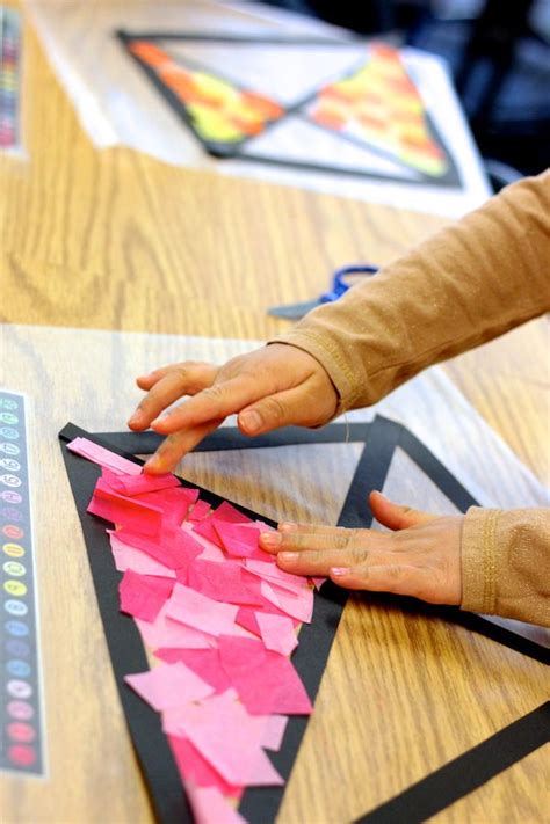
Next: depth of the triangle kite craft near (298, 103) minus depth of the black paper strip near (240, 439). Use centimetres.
43.7

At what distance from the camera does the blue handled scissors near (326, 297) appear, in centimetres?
110.8

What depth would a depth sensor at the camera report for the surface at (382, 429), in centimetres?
100.2

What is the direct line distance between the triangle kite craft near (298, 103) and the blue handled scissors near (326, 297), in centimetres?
33.3

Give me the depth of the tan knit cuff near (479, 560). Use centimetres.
86.0

